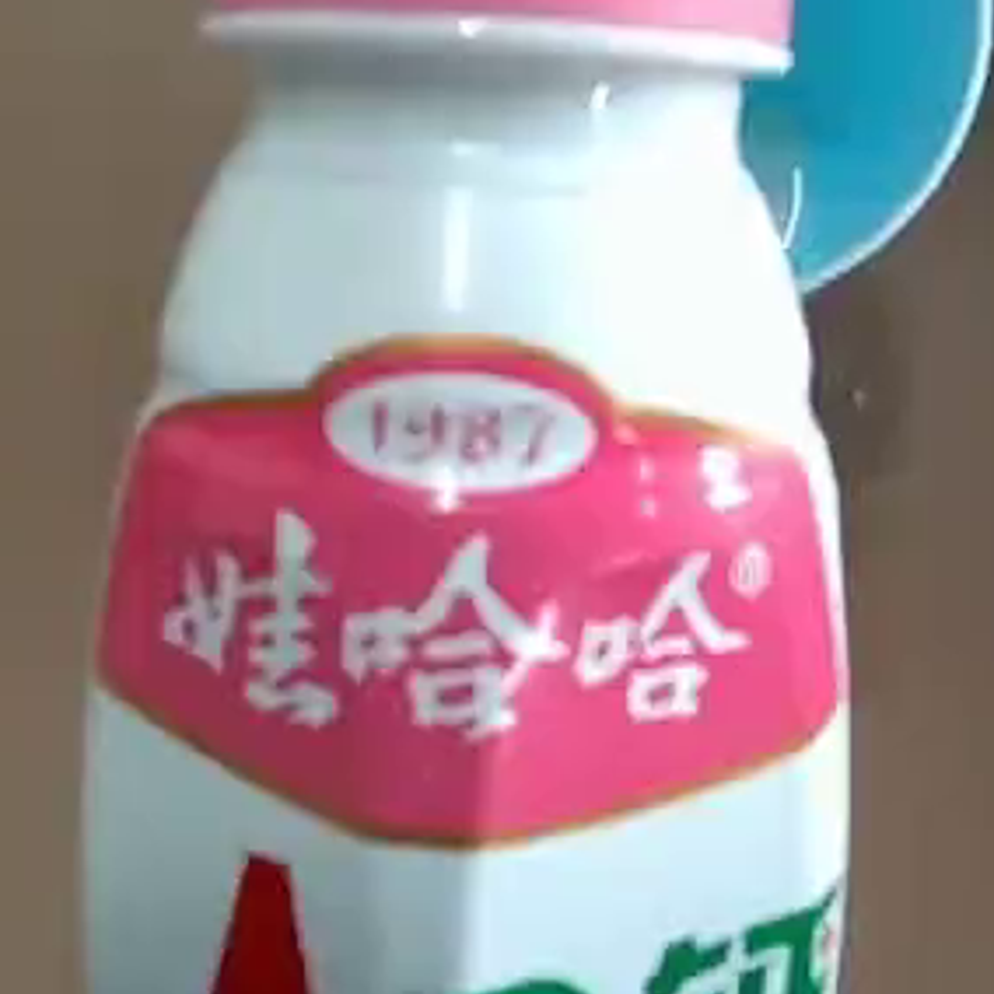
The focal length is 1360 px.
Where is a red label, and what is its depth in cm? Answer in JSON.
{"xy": [467, 603], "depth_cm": 7.3}
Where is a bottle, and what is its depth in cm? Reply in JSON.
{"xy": [467, 824], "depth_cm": 7.4}
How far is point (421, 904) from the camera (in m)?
0.075
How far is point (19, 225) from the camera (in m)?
0.253
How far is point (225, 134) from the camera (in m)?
0.253
